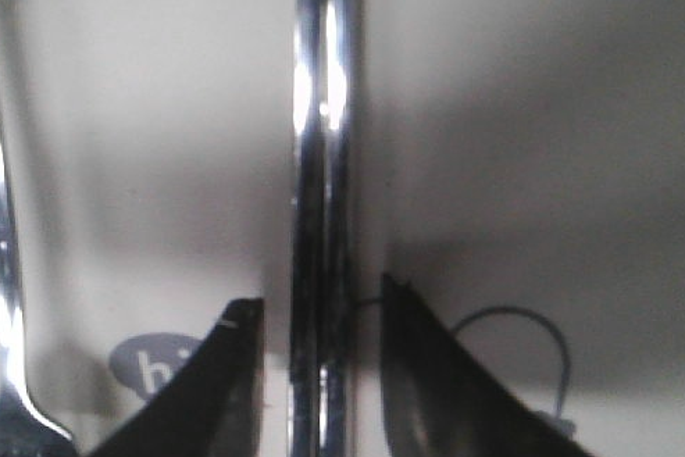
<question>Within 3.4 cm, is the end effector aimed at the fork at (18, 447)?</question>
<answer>no</answer>
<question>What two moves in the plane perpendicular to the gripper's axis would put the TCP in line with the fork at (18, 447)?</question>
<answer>left 2.3 in / down 1.0 in</answer>
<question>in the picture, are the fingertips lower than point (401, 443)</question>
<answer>no</answer>
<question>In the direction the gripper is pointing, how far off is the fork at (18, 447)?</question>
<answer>0.2 in</answer>
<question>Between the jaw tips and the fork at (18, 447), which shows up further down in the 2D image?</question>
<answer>the fork at (18, 447)</answer>
